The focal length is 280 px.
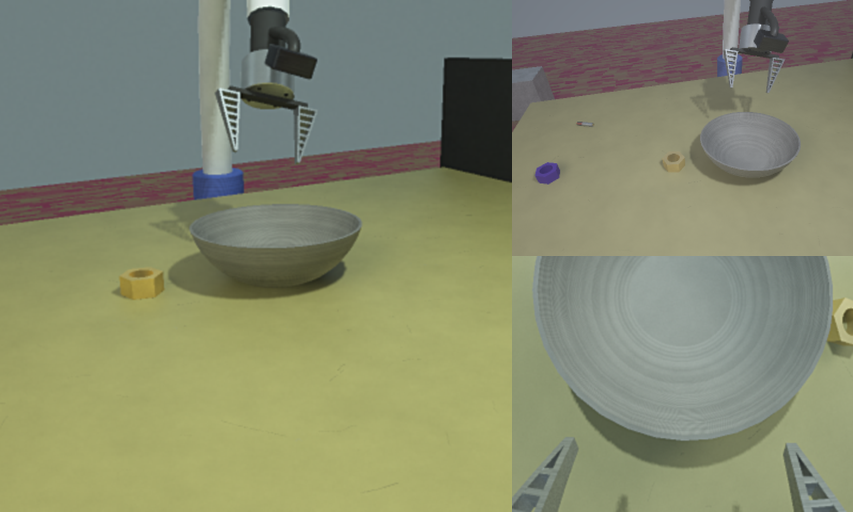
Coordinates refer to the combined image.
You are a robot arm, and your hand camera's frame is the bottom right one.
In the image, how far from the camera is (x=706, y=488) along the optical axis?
0.222 meters

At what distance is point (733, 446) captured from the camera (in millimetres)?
223

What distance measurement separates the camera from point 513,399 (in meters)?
0.189

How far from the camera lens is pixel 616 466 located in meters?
0.207

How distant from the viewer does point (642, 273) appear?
0.194 meters

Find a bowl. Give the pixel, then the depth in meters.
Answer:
(683,299), 0.201 meters

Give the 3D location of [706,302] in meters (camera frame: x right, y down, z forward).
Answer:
(0.017, -0.061, 0.204)

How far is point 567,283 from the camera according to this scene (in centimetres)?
15.9

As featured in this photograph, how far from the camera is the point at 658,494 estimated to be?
0.707 ft

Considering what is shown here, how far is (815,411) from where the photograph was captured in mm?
234

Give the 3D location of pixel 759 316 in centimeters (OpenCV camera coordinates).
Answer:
(5.7, -5.1, 20.3)
